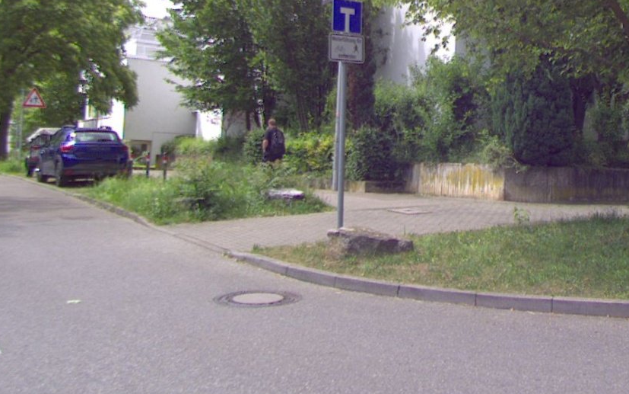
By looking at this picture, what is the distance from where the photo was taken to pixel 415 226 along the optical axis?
1179cm

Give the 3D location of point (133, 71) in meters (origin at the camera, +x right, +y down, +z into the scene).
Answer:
(-9.14, -6.25, 40.21)

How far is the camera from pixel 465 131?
19310 millimetres

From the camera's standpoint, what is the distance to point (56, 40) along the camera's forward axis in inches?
1495

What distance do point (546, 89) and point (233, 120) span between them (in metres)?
21.9

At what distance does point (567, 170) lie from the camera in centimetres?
1556

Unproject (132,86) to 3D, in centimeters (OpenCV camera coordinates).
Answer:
(-901, -542, 3968)

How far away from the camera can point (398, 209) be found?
45.8ft

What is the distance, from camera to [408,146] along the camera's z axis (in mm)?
18812

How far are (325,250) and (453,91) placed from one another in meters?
11.2

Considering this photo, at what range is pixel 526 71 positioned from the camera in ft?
41.8

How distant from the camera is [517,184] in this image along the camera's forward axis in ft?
51.2

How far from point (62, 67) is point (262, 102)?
1308cm

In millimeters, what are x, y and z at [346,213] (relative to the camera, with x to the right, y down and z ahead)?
(583, 278, 13475)

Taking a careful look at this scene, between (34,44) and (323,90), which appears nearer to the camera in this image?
(323,90)

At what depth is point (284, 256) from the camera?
8.84m

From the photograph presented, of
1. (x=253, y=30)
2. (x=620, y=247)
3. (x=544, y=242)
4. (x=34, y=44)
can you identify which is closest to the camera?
(x=620, y=247)

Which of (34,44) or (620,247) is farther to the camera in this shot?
(34,44)

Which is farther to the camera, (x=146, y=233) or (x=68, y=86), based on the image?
(x=68, y=86)

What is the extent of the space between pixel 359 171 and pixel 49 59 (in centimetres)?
2685

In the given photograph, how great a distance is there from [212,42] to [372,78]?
34.9 feet

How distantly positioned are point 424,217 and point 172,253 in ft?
15.6

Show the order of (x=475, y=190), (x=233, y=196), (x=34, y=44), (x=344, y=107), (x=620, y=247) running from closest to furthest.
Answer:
(x=620, y=247) → (x=233, y=196) → (x=475, y=190) → (x=344, y=107) → (x=34, y=44)
